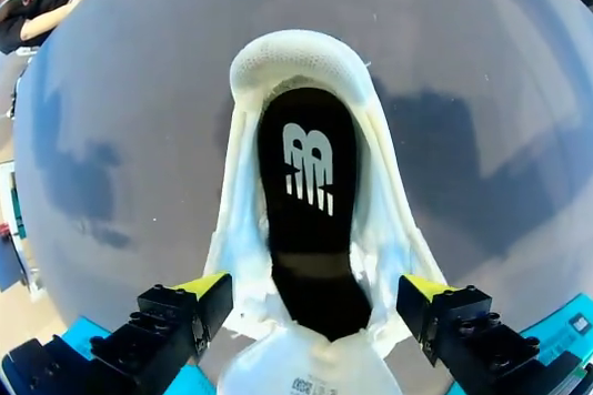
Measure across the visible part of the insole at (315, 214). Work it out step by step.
Real span: about 5.5 cm
Edges: (268, 218), (352, 211)
Span in the image = sqrt((352 - 268)^2 + (218 - 211)^2) = 84 px
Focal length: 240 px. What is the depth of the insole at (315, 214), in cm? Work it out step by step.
Depth = focal length * real span / span in the image = 240 * 5.5 / 84 = 15.7 cm
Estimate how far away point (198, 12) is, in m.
0.158
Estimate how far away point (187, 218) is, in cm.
19.8
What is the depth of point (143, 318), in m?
0.053
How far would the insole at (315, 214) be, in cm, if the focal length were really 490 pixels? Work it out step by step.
Depth = focal length * real span / span in the image = 490 * 5.5 / 84 = 32.1 cm
